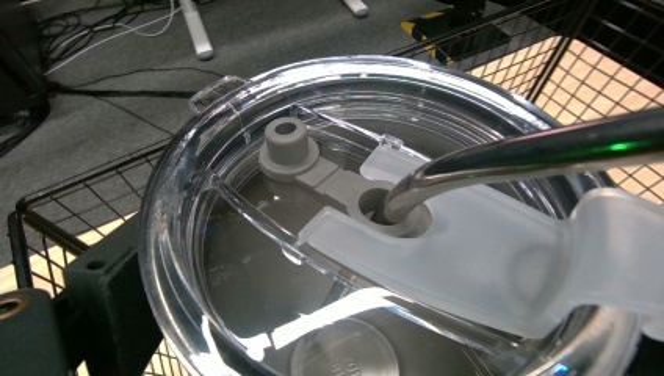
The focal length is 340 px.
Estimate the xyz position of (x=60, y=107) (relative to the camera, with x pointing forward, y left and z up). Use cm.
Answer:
(131.1, 105.8, 31.5)

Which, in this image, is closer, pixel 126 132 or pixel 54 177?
pixel 54 177

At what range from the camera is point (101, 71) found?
4.692 ft

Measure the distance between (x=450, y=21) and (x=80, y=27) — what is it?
1720mm

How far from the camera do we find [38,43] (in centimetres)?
147.2

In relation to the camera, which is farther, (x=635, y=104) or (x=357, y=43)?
(x=357, y=43)

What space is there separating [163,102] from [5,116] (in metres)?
0.53

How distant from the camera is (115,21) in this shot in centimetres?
163.0

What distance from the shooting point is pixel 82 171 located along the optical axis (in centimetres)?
113.8

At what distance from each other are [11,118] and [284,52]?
103.7 centimetres

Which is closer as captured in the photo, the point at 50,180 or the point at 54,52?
the point at 50,180

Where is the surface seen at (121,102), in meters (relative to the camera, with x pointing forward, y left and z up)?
(1.319, 0.824, 0.335)

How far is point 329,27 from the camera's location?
1.56 metres

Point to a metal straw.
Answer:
(531,148)

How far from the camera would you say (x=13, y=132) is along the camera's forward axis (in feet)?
3.98

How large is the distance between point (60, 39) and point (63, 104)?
0.47 meters

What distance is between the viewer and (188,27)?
1551 millimetres

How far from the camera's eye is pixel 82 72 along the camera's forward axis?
1424 mm
